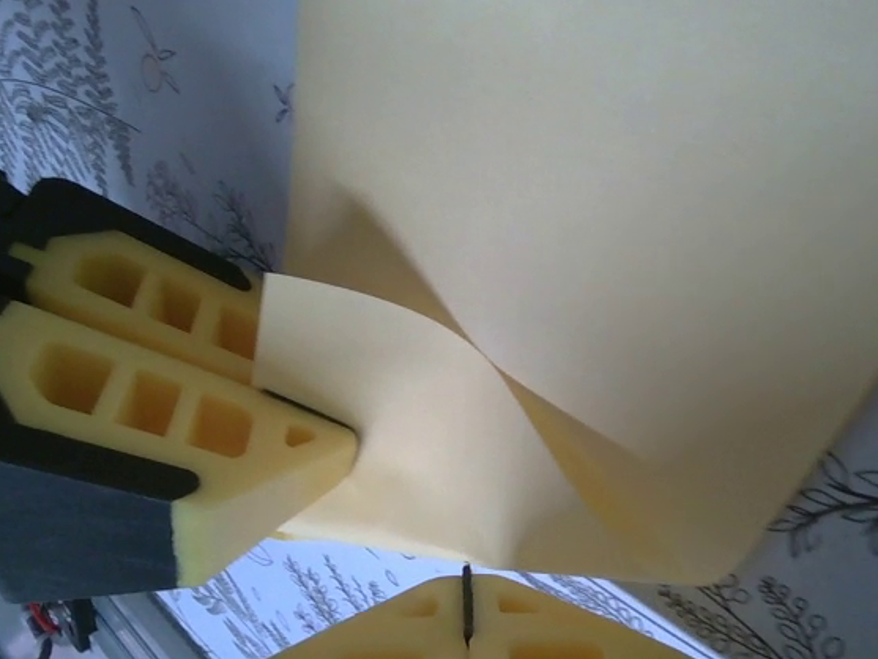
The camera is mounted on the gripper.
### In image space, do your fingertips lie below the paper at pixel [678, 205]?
Yes

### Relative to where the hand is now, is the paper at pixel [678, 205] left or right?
Right

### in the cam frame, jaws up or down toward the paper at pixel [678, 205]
Up

